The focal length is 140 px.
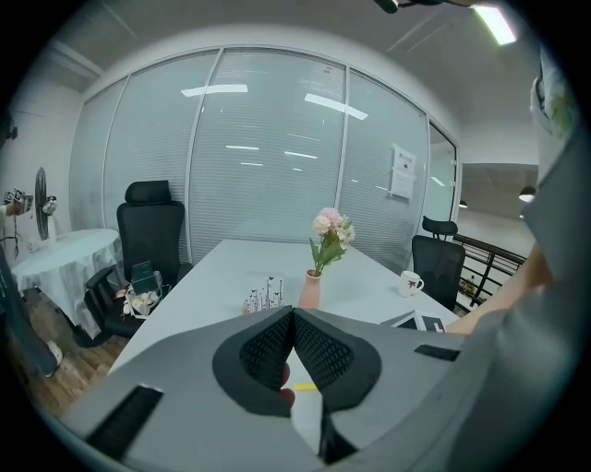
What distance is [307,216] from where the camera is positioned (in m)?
1.024

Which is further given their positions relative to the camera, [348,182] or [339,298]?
[348,182]

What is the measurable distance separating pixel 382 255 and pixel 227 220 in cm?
144.2

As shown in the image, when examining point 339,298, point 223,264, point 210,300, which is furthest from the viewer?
point 223,264

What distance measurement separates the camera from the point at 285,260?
71.8 centimetres

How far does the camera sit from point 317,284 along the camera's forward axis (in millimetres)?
355

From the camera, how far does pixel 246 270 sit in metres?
0.569

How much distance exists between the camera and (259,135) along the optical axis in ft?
2.700

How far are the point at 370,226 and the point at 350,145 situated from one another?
0.708 m

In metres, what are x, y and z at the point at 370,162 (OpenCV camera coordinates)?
(0.628, -0.615, 1.008)

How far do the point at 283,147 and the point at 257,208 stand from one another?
18.63 inches

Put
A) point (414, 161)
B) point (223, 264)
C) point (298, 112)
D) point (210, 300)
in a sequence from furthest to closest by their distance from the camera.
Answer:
point (414, 161), point (298, 112), point (223, 264), point (210, 300)

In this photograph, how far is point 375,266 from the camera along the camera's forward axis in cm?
74.2

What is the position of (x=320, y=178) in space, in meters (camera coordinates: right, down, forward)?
(0.185, -0.423, 0.970)

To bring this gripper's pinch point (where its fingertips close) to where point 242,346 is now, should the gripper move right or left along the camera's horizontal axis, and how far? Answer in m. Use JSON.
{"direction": "left", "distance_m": 0.031}

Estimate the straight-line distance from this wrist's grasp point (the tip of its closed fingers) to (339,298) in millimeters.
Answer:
405

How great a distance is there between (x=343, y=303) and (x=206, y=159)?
1156mm

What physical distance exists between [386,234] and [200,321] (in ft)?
4.847

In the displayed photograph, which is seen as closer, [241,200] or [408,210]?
[241,200]

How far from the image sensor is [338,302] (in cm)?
42.5

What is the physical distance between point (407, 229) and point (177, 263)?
2.104 metres

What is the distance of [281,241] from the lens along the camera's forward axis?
1038 millimetres

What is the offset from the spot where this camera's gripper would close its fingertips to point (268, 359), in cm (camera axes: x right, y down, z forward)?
(-2.4, 1.8, -4.7)

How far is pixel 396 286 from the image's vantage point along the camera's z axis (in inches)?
21.14

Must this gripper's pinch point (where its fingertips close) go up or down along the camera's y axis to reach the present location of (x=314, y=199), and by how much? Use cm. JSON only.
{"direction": "up", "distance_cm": 32.2}

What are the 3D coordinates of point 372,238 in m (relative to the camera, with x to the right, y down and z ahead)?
(0.709, 0.023, 1.191)

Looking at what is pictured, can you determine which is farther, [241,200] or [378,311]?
[241,200]
